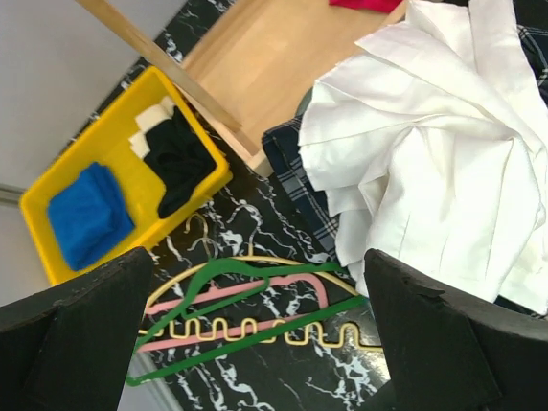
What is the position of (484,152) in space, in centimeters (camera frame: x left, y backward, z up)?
(-16.8, -30.1, 4.2)

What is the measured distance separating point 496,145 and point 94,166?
0.629m

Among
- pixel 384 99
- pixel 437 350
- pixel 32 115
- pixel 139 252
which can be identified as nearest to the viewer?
pixel 437 350

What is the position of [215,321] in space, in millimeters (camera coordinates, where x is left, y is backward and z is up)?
(88, -549, -173)

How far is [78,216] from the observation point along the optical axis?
652 mm

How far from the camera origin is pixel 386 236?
1.066ft

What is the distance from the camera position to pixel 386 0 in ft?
1.769

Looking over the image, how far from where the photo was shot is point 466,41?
40.7 cm

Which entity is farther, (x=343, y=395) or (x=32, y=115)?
(x=32, y=115)

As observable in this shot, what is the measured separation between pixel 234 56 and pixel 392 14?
0.855 feet

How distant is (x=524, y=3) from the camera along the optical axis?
49.5 centimetres

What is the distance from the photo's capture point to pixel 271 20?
0.620m

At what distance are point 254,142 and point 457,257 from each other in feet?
1.193

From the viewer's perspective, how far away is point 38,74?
0.615 meters

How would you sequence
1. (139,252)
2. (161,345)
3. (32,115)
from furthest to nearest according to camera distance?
(32,115), (161,345), (139,252)

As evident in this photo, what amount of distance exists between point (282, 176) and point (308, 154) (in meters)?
0.061

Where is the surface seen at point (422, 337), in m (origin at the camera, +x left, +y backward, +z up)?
(-0.040, -0.100, -0.036)

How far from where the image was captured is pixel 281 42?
0.607 meters

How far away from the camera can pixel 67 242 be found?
0.644 meters

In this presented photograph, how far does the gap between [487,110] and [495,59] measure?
0.077m

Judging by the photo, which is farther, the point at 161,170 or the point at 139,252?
the point at 161,170

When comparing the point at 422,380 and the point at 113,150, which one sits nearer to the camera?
the point at 422,380

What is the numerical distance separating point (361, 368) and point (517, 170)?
313 mm
